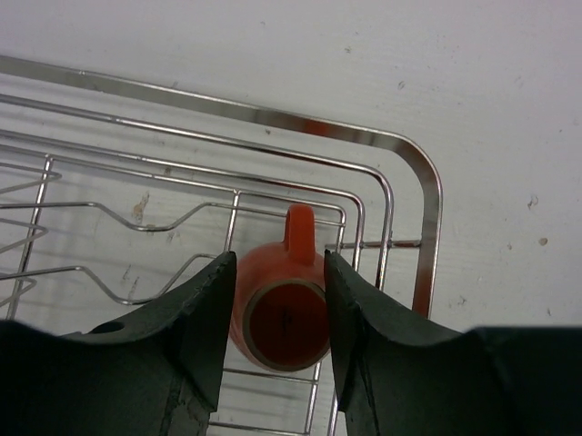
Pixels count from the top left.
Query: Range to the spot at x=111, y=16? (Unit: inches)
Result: 9.4
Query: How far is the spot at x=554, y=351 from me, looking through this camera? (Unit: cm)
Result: 3.3
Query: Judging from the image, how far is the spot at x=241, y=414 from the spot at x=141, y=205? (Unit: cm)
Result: 14.5
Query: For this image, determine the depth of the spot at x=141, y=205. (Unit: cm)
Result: 22.7
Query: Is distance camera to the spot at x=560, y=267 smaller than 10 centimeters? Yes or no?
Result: No.
